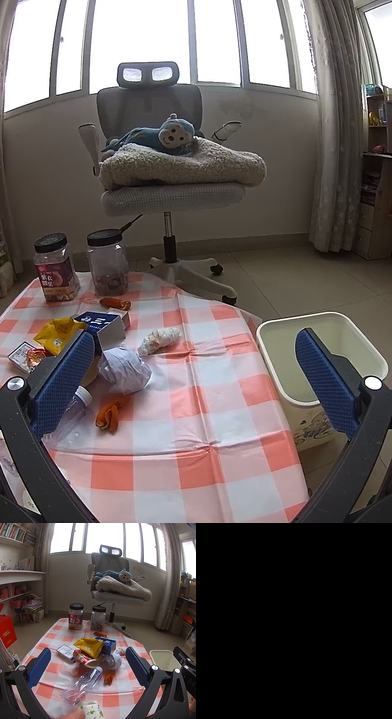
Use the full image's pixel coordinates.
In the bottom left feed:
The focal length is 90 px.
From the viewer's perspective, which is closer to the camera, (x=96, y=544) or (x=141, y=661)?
(x=141, y=661)

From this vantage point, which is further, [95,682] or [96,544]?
[96,544]

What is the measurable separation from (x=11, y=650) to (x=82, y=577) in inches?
53.41

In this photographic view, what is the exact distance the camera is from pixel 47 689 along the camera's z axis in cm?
21.4

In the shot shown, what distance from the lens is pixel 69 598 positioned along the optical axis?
142.5 cm

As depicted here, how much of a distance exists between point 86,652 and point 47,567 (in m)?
1.43

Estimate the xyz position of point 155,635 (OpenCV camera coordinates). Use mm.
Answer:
(914, 221, 1243)

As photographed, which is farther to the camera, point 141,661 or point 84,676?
point 84,676

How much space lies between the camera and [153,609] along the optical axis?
1.54 m

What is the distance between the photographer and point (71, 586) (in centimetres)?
135.2

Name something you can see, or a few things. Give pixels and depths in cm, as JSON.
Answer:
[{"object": "crushed bottle", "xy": [81, 684], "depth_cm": 23.2}]

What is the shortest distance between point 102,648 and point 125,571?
72.0cm

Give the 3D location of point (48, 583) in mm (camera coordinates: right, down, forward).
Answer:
(-803, -636, 1289)

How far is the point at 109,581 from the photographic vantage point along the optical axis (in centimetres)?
68.6

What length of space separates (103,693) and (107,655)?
6.03 inches

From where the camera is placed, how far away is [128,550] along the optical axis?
3.907 ft

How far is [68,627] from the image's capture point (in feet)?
2.06

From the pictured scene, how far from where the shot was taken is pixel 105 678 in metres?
0.29
